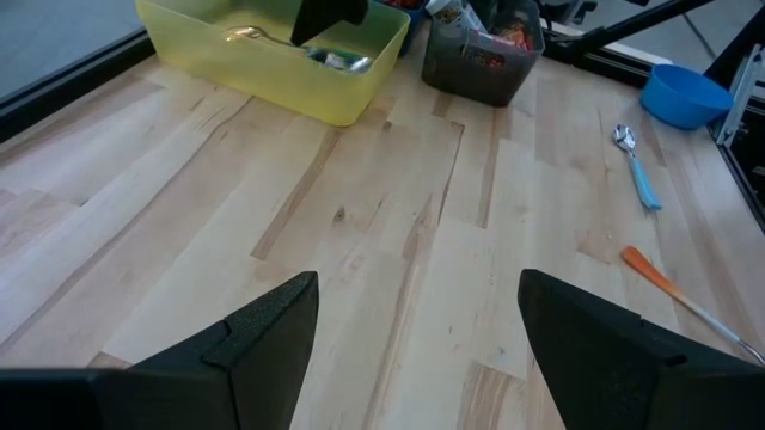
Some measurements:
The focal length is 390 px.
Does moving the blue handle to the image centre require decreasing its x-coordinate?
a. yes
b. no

a.

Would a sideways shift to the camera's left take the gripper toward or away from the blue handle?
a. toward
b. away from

b.

